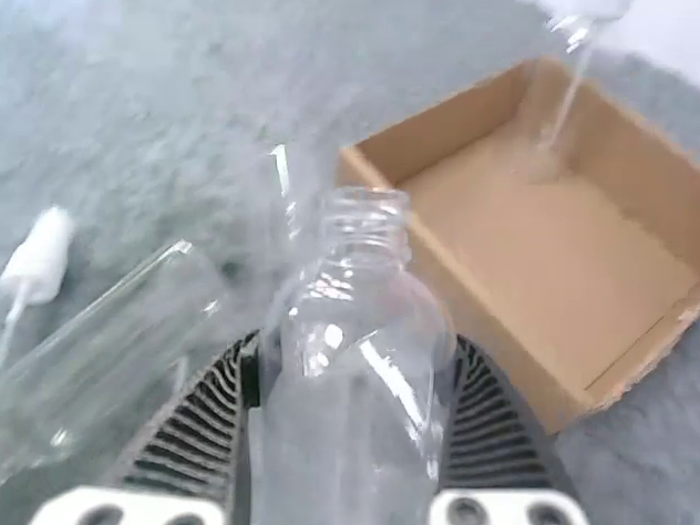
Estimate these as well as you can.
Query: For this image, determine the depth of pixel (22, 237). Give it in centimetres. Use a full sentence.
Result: Pixel (22, 237) sits 26.3 cm from the camera.
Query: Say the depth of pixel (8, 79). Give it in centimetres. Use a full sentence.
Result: In this image, the depth of pixel (8, 79) is roughly 34.0 cm.
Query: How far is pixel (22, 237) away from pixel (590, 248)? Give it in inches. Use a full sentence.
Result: Measured point to point, pixel (22, 237) and pixel (590, 248) are 12.5 in apart.
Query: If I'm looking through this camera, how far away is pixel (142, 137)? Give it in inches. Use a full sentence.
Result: The range from the camera to pixel (142, 137) is 12.4 in.
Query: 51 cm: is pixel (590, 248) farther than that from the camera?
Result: No.
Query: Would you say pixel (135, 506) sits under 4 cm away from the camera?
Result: No.
